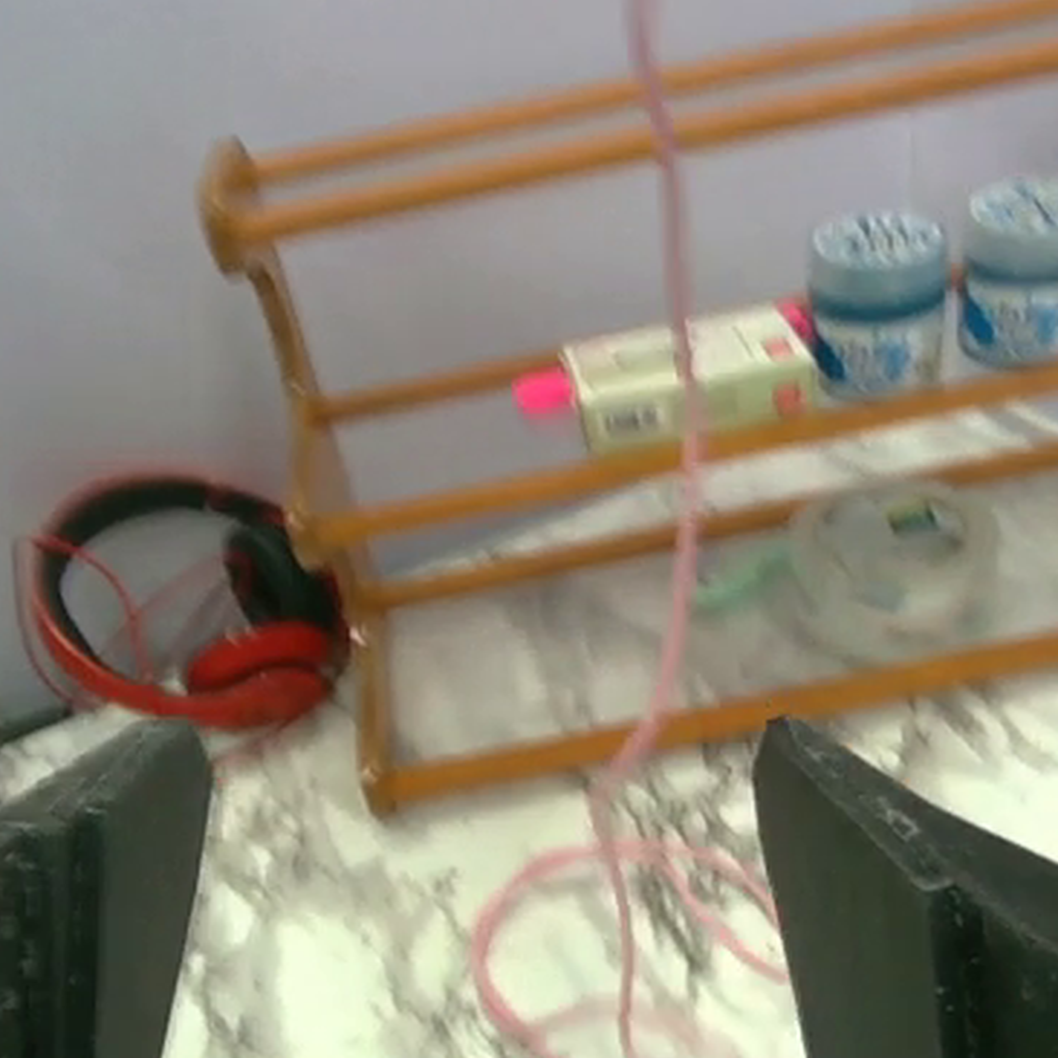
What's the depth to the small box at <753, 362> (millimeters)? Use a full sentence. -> Seen from the camera, the small box at <753, 362> lies at a depth of 534 mm.
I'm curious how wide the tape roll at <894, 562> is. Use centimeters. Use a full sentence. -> To grasp the tape roll at <894, 562>, the gripper must open about 10.3 cm.
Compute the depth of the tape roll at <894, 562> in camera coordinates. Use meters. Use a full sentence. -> Seen from the camera, the tape roll at <894, 562> lies at a depth of 0.612 m.
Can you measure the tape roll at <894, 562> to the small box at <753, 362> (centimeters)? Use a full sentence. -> The Euclidean distance from the tape roll at <894, 562> to the small box at <753, 362> measures 15.1 cm.
